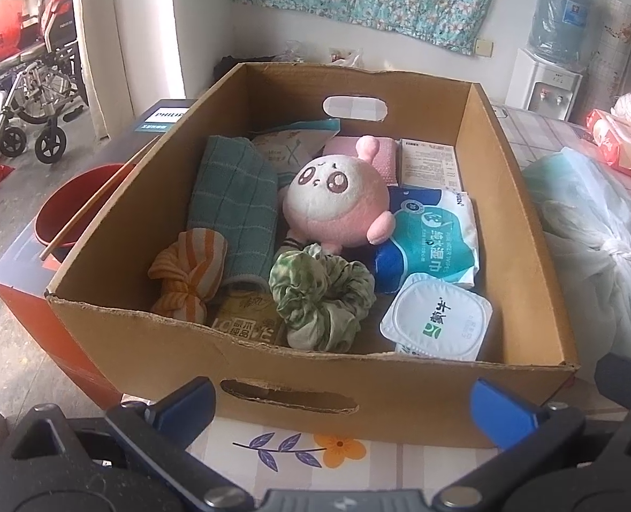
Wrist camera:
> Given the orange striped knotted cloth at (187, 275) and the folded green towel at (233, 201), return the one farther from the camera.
folded green towel
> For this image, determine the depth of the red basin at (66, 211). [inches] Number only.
17.6
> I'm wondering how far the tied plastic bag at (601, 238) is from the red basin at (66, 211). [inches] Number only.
23.1
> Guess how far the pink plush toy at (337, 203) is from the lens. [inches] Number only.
12.9
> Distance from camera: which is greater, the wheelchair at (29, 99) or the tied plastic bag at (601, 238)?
wheelchair
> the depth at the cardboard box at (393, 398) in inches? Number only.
7.7
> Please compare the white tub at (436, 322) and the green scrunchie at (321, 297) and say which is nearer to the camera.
white tub
